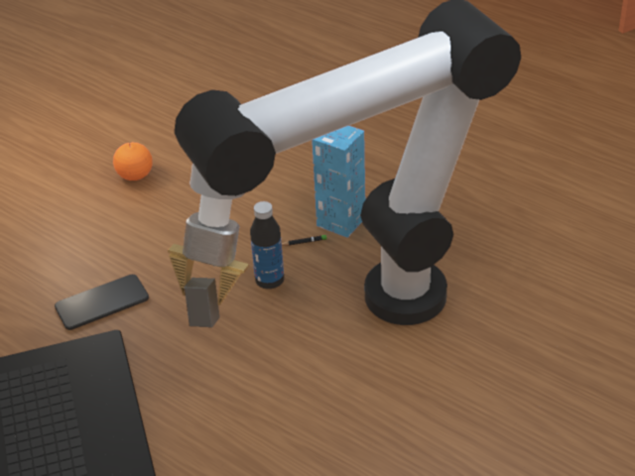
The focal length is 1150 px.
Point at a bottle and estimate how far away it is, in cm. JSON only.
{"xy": [266, 247], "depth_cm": 193.3}
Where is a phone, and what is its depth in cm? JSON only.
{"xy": [101, 301], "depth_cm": 197.9}
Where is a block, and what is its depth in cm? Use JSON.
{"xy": [201, 301], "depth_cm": 172.2}
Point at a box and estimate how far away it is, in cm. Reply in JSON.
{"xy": [339, 179], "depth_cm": 200.8}
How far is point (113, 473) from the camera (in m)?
1.699
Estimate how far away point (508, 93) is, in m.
2.410
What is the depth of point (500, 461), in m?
1.702
